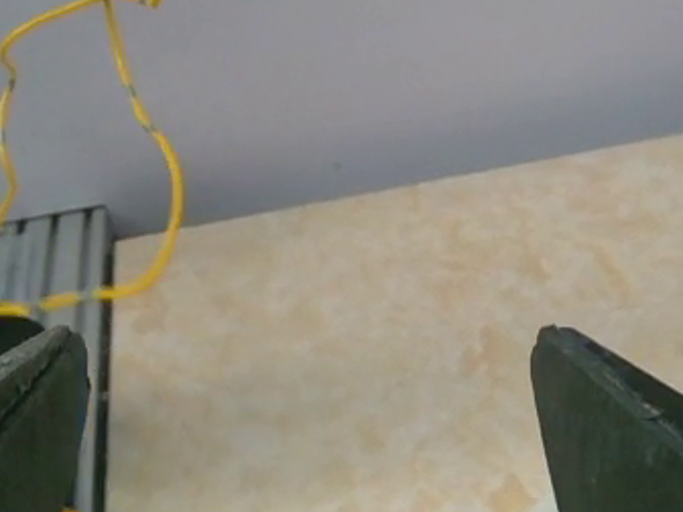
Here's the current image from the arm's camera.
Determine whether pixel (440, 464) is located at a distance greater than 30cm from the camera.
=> Yes.
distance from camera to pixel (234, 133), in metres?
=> The distance between the lens and pixel (234, 133) is 0.762m.
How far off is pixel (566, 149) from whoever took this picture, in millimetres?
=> The camera is separated from pixel (566, 149) by 832mm.
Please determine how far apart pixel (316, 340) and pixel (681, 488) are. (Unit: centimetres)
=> Measured in 3D, the distance from pixel (316, 340) to pixel (681, 488) is 55.0cm.
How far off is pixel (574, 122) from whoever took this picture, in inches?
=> Measured from the camera, pixel (574, 122) is 32.0in away.
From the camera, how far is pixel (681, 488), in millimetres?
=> Seen from the camera, pixel (681, 488) lies at a depth of 92mm.
